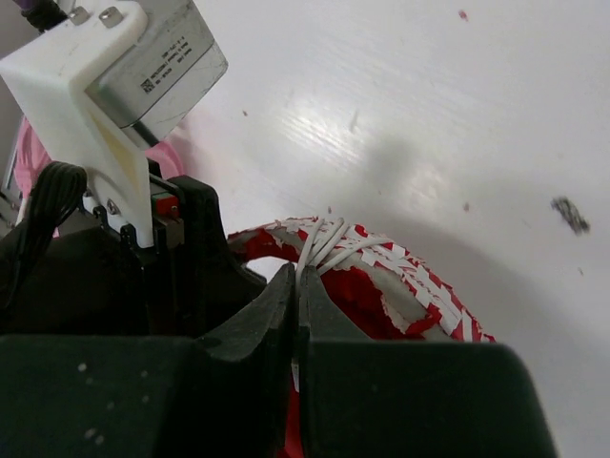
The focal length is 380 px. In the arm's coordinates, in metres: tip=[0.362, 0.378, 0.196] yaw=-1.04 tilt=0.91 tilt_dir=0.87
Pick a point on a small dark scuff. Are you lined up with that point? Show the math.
Small dark scuff: at (562, 204)
Spot straight below the gripper: (391, 243)
Gap right in the picture ≈ 0.121 m
Gap up in the picture ≈ 0.030 m
Picture right, in the arm's axes = (cos(yaw), sin(yaw)) = (cos(-1.04), sin(-1.04)) = (0.506, -0.862)
Picture up, in the arm's axes = (-sin(yaw), cos(yaw)) = (0.862, 0.506)
Move = gap right * picture right + gap up * picture up = 0.121 * (0.506, -0.862) + 0.030 * (0.862, 0.506) = (0.087, -0.089) m
New position = tip + move = (0.362, 0.378) + (0.087, -0.089) = (0.449, 0.289) m
Distance to move = sqrt(0.087^2 + (-0.089)^2) = 0.124 m
Lined up (within 0.02 m)? 0.124 >= 0.02, so no
